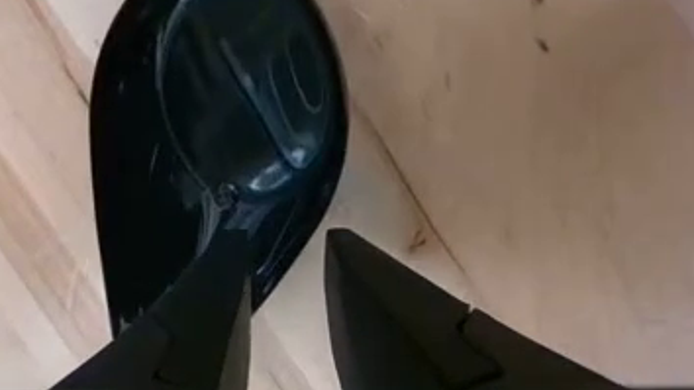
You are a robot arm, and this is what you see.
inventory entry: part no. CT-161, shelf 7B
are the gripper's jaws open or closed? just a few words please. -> open, with a gap between them
What's the z-distance of pixel (600,345) from the camera? -> 10.8 cm
Please tell me the depth of pixel (520,359) as seen from the camera. -> 7.0 cm
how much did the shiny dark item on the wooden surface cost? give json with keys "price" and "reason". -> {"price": null, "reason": "can't tell the price from a photo"}
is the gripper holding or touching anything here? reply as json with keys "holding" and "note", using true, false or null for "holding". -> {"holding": null, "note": "one jaw overlaps the narrow end of a shiny dark item in the view, but it's not clear if they touch"}
What's the range from the camera to pixel (193,51)? -> 10.8 cm
Tell me the distance between the camera and the black teardrop plate at pixel (218,122). -> 11.1 cm
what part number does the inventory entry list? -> the part number listed is CT-161.
